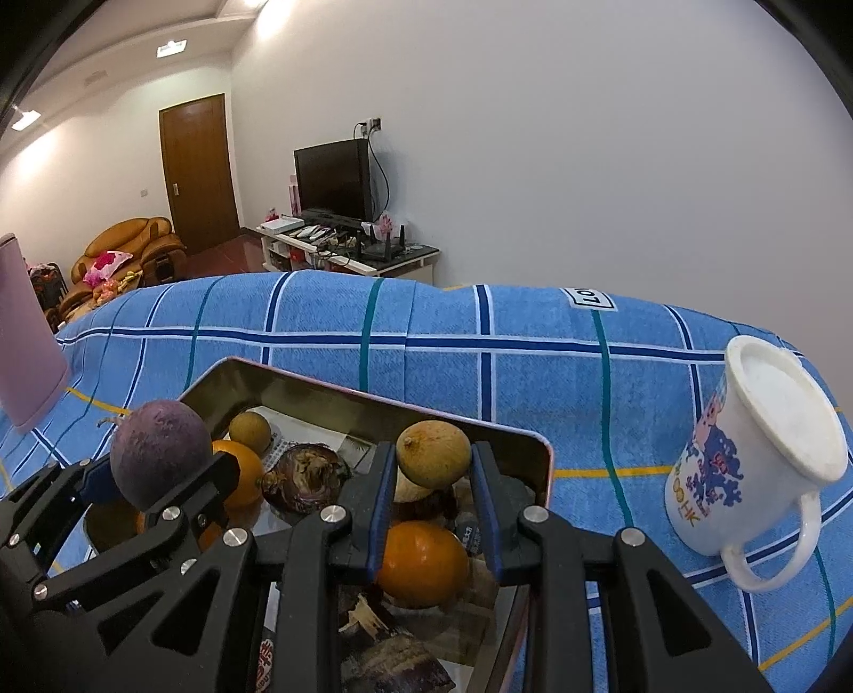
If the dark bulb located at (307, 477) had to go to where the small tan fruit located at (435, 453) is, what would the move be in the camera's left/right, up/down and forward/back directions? 2.3in right; 0.9in up; 1.2in back
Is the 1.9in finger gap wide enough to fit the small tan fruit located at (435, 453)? yes
